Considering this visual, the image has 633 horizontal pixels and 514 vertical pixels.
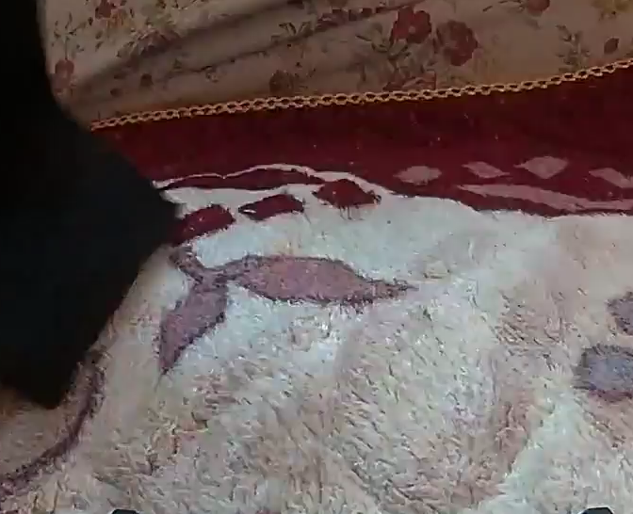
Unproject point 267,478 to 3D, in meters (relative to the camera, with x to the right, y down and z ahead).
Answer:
(-0.011, 0.049, 0.122)

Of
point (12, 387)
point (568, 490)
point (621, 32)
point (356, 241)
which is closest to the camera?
point (568, 490)

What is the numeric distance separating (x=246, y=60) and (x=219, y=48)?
0.02 metres

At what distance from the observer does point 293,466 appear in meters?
0.12

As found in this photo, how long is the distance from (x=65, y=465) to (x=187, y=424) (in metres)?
0.03

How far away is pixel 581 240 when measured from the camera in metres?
0.19

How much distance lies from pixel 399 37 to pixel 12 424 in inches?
10.86

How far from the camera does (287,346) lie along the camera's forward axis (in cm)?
15.7

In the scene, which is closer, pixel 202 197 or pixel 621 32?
pixel 202 197

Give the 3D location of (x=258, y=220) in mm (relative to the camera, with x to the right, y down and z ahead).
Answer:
(-22, -14, 221)

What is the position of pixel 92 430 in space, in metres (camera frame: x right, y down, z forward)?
(-0.058, 0.043, 0.137)

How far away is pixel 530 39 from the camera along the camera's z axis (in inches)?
11.83

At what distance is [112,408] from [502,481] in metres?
0.10

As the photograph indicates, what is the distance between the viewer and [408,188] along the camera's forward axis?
23.3 cm

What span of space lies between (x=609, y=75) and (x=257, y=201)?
0.693ft

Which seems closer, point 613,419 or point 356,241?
point 613,419

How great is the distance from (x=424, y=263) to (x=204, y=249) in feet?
0.26

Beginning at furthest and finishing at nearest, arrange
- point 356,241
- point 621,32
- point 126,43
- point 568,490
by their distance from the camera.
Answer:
point 126,43 > point 621,32 > point 356,241 > point 568,490

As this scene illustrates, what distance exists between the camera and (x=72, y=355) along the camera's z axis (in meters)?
0.16

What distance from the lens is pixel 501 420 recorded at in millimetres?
129

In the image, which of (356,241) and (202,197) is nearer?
(356,241)

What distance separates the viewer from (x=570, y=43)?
0.972ft

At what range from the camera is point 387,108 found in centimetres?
31.5
